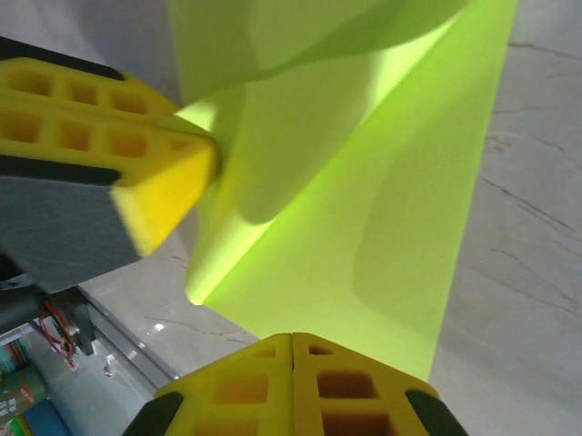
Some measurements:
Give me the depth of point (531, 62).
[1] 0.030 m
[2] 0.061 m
[2] 0.061 m
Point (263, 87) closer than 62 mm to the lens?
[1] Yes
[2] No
[2] No
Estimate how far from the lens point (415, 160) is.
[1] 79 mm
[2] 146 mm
[1] 79 mm
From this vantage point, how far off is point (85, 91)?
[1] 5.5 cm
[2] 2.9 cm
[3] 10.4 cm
[3] 10.4 cm
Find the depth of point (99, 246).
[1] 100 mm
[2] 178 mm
[1] 100 mm
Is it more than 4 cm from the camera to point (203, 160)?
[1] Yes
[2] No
[1] Yes
